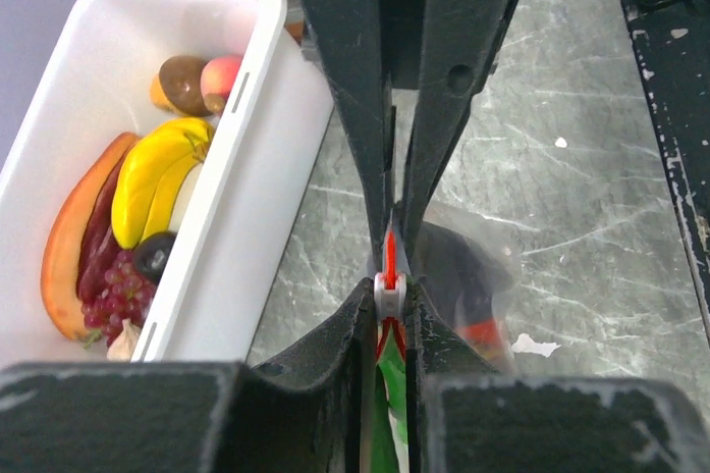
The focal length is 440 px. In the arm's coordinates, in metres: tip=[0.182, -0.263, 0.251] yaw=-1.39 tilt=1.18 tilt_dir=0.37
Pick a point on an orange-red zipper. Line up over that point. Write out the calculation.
Orange-red zipper: pixel (390, 253)
Going straight down, the gripper lands at: (526, 329)
Error right in the image: about 0.002 m
Error up in the image: about 0.011 m
Image right, in the arm's axes = (cos(yaw), sin(yaw)) = (cos(-1.39), sin(-1.39)) = (0.180, -0.984)
Image up, in the arm's axes = (-sin(yaw), cos(yaw)) = (0.984, 0.180)
Move = error right * image right + error up * image up = 0.002 * (0.180, -0.984) + 0.011 * (0.984, 0.180) = (0.011, 0.000) m
New position = tip + move = (0.182, -0.263) + (0.011, 0.000) = (0.193, -0.263) m
Distance to move = sqrt(0.011^2 + 0.000^2) = 0.011 m
Lined up before the move (within 0.02 m)? 0.011 < 0.02, so yes
